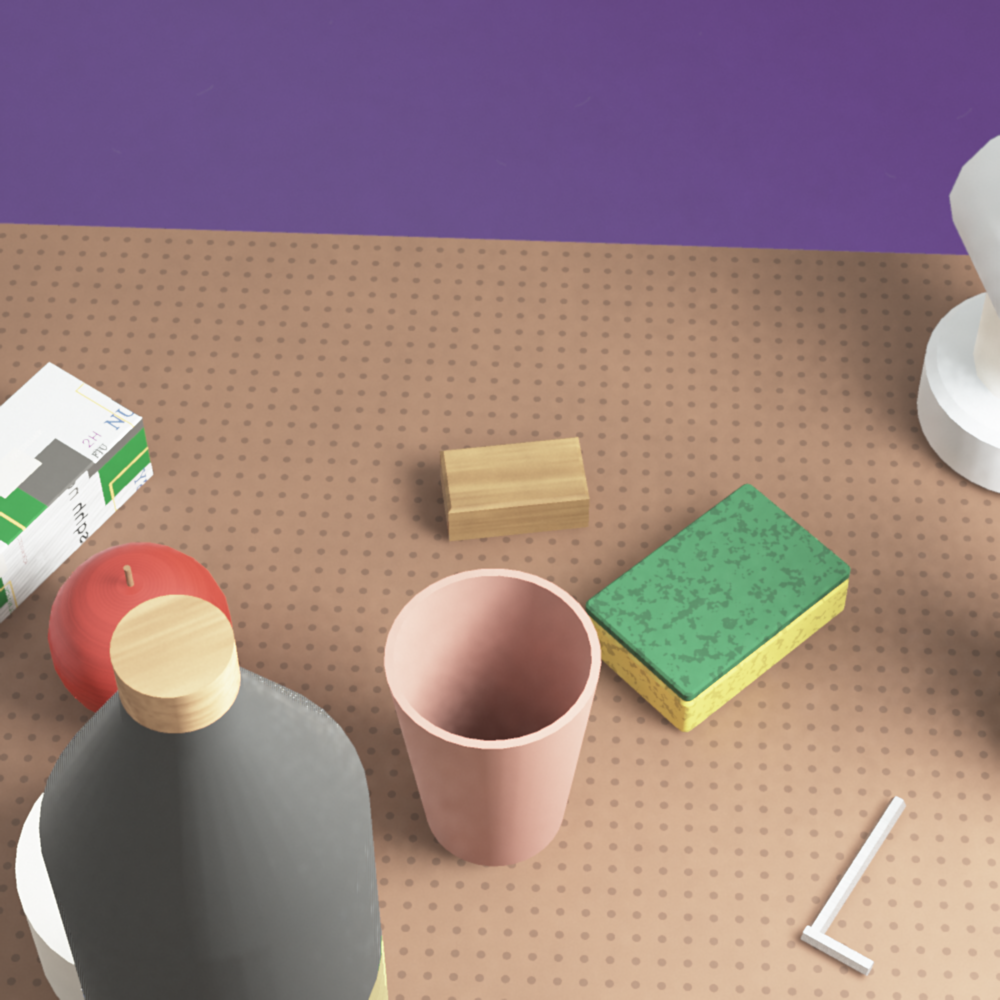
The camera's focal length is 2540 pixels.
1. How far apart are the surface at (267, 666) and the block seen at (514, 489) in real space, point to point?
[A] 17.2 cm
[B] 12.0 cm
[B] 12.0 cm
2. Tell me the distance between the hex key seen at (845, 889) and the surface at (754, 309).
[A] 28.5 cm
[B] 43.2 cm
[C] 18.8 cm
[A] 28.5 cm
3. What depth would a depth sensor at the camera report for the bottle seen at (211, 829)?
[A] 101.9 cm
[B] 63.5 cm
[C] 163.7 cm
[B] 63.5 cm
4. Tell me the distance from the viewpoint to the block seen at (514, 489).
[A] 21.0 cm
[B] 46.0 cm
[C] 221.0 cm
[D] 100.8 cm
[D] 100.8 cm
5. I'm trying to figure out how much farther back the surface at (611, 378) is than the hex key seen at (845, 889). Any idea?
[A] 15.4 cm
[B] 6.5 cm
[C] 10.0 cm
[A] 15.4 cm
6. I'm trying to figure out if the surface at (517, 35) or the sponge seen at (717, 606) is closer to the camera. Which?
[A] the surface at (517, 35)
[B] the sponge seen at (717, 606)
[B] the sponge seen at (717, 606)
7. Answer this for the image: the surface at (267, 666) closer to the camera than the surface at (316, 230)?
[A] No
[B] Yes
[B] Yes
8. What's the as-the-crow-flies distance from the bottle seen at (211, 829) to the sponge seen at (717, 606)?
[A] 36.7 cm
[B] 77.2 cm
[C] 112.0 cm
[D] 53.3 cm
[A] 36.7 cm
